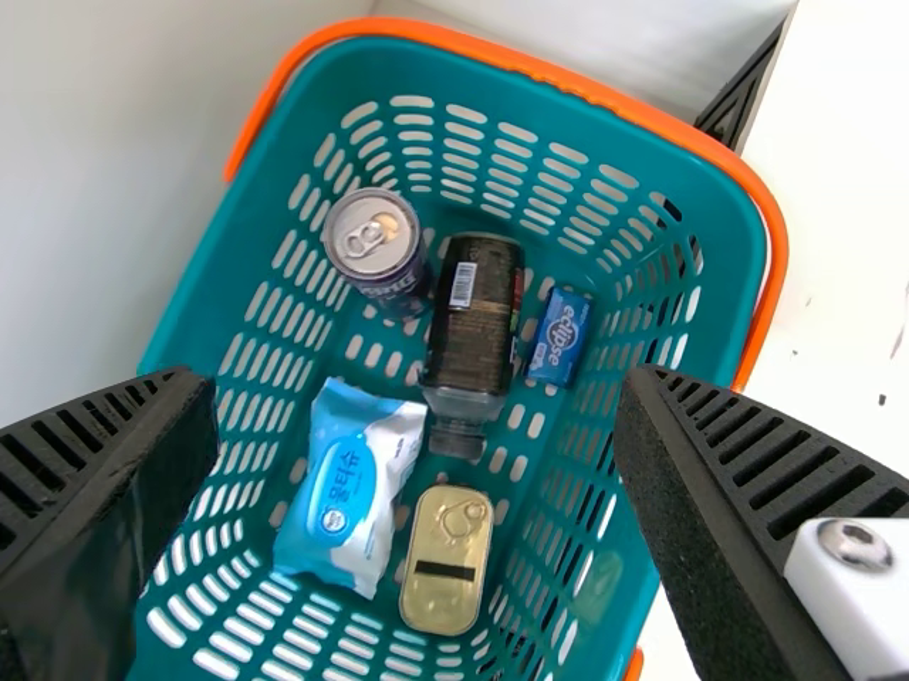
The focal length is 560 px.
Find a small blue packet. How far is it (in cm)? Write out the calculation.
Pixel: (557, 346)
Endpoints: (546, 382), (571, 292)
Apparent size = √((571 − 546)² + (382 − 292)²) = 93 px
Physical size ≈ 7.5 cm
Depth = focal length × physical size ÷ apparent size = 560 × 7.5 ÷ 93 = 45.2 cm
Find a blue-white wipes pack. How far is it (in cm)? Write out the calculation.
Pixel: (335, 532)
Endpoints: (322, 581), (374, 396)
Apparent size = √((374 − 322)² + (581 − 396)²) = 192 px
Physical size ≈ 14.0 cm
Depth = focal length × physical size ÷ apparent size = 560 × 14.0 ÷ 192 = 40.8 cm
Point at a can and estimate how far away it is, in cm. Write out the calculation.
Pixel: (374, 237)
Endpoints: (336, 266), (424, 243)
Apparent size = √((424 − 336)² + (266 − 243)²) = 91 px
Physical size ≈ 5.2 cm
Depth = focal length × physical size ÷ apparent size = 560 × 5.2 ÷ 91 = 32.0 cm
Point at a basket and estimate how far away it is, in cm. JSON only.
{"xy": [627, 206], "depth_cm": 36.1}
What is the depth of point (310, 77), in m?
0.280
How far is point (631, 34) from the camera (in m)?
0.430
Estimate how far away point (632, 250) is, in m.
0.393
